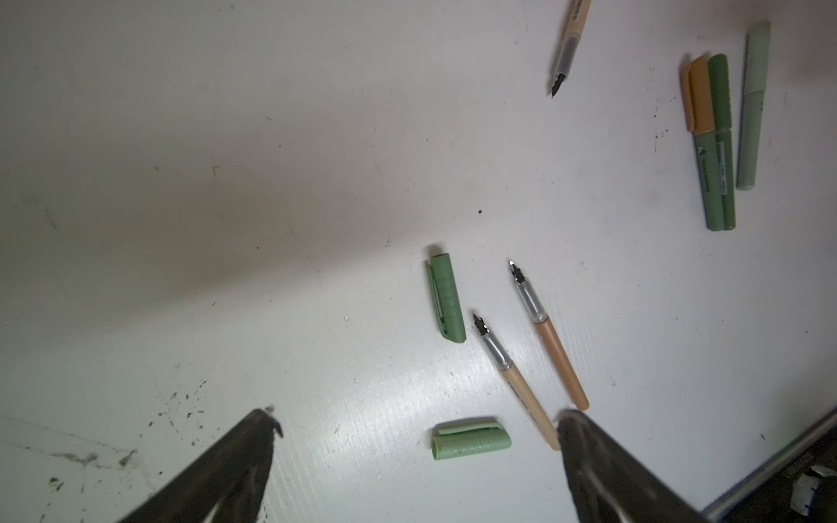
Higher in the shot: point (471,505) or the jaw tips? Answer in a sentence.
In the shot, the jaw tips appear higher than point (471,505).
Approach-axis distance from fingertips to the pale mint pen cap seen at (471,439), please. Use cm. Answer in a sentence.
Depth-wise, along the approach, the pale mint pen cap seen at (471,439) lies in front of the fingers by 6.8 cm.
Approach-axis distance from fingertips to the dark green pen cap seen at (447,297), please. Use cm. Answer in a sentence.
Depth-wise, along the approach, the dark green pen cap seen at (447,297) lies in front of the fingers by 10.2 cm.
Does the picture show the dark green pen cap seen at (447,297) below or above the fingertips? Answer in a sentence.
The dark green pen cap seen at (447,297) appears above the fingertips in the picture.
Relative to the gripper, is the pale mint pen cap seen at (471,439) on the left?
No.
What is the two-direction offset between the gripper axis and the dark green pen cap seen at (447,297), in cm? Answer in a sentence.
The sideways and vertical offset from the gripper's axis to the dark green pen cap seen at (447,297) is 2.2 cm right and 2.0 cm down.
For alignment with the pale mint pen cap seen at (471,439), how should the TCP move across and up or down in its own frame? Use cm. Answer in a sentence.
The in-plane displacement from the gripper axis to the pale mint pen cap seen at (471,439) amounts to 3.9 cm right and 10.8 cm down.
